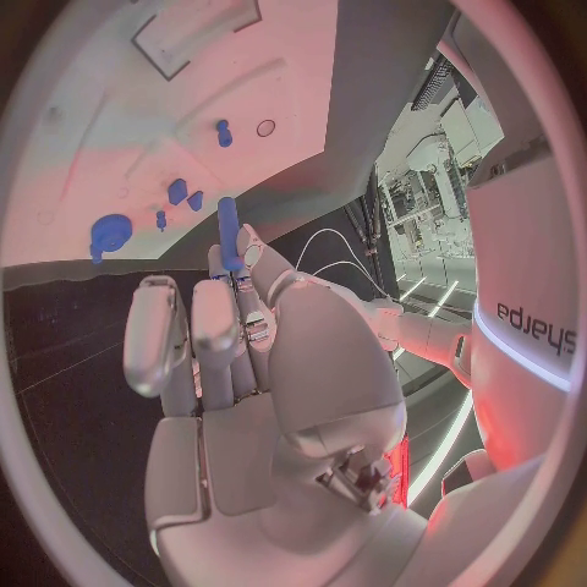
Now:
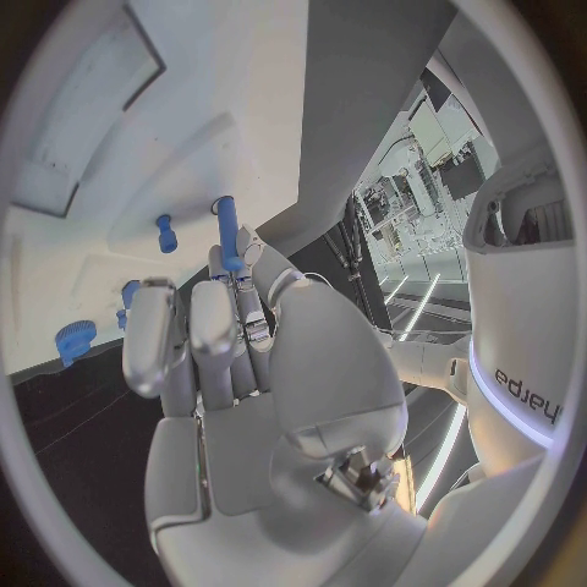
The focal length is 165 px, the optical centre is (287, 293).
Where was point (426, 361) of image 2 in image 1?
[433, 332]
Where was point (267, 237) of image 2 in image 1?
[293, 187]
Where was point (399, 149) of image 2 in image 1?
[429, 144]
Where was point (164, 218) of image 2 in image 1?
[223, 122]
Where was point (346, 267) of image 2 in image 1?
[364, 242]
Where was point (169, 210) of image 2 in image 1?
[228, 117]
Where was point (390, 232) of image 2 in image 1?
[413, 229]
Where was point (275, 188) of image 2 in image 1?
[307, 130]
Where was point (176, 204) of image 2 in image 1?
[235, 114]
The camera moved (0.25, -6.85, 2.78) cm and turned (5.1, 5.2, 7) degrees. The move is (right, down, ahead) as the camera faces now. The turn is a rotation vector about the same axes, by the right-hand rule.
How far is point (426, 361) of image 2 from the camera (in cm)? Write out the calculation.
Same point in image 1: (433, 332)
Lens distortion: too large to triangulate
Depth by eye ≈ 30.2 cm
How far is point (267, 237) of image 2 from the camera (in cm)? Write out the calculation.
Same point in image 1: (293, 187)
Lens distortion: too large to triangulate
Depth by eye ≈ 29.8 cm
